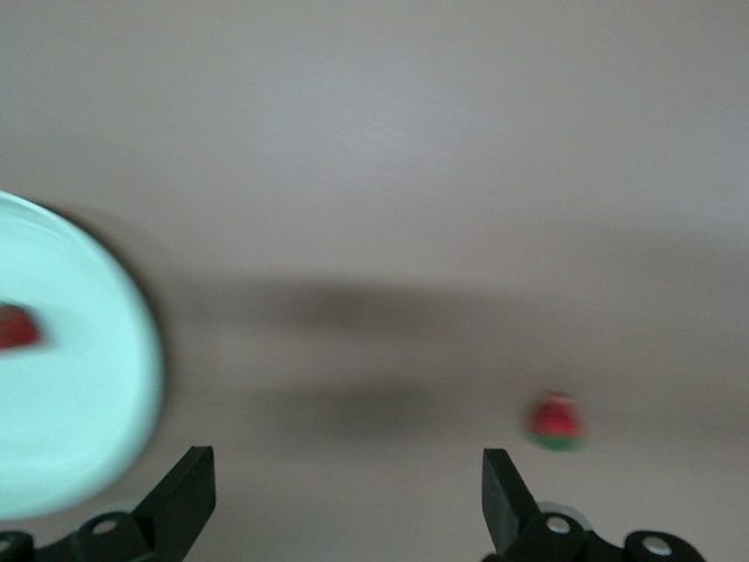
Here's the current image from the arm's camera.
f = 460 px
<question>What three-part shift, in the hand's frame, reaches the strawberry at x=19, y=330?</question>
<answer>20.2 centimeters to the left, 2.7 centimeters up and 10.4 centimeters forward to reach the strawberry at x=19, y=330.</answer>
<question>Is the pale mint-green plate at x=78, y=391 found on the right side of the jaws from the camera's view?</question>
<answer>no</answer>
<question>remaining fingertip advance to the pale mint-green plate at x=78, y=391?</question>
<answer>Approx. 11.9 centimeters.</answer>
